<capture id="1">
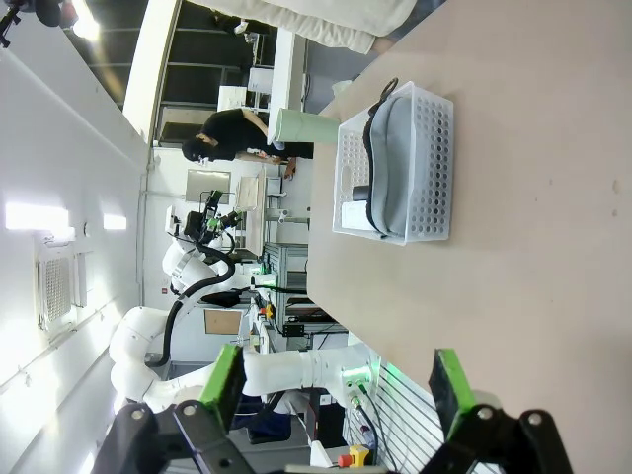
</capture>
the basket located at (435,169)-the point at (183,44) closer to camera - the basket located at (435,169)
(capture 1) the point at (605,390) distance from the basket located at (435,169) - 333 millimetres
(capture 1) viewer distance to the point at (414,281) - 538 millimetres
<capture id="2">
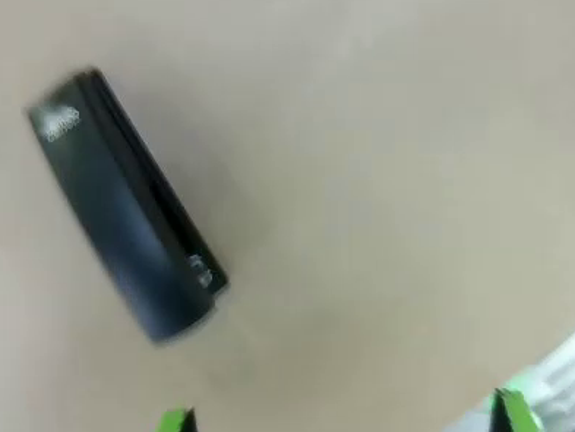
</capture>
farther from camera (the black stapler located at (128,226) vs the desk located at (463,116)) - the desk
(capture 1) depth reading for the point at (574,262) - 261 millimetres
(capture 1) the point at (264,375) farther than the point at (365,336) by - 149 millimetres
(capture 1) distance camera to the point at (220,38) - 5325 millimetres
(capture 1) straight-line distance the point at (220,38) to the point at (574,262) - 6504 millimetres
